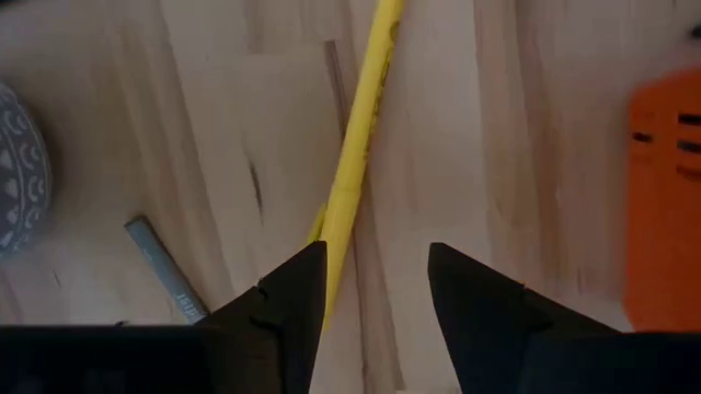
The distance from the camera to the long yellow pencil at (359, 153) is 12.9 cm.
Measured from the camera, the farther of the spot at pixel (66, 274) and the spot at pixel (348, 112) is the spot at pixel (66, 274).
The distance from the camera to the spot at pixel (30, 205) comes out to 13.3 cm.
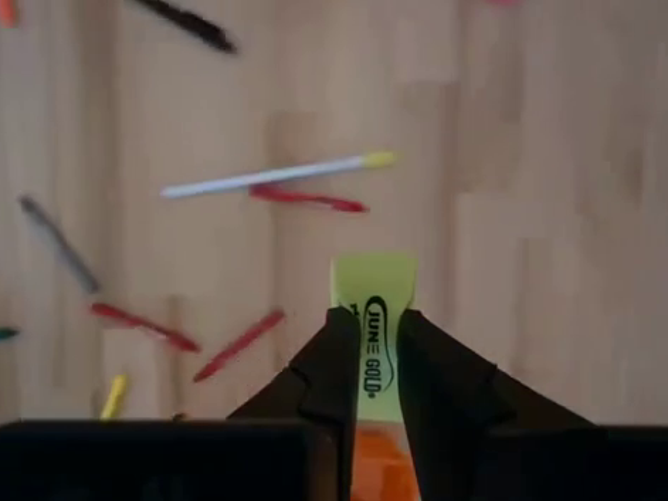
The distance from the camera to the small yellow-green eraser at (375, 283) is 10.1 cm.
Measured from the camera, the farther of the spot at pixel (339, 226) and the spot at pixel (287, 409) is the spot at pixel (339, 226).
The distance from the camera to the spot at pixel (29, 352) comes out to 35.8 cm.
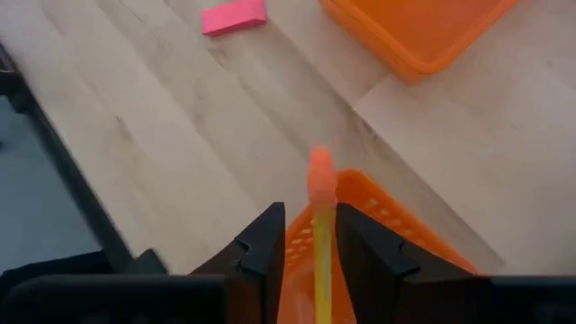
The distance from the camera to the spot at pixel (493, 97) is 17.2 cm.
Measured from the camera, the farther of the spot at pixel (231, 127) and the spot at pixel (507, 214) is the spot at pixel (231, 127).
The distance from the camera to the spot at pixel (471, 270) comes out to 12.1 cm.
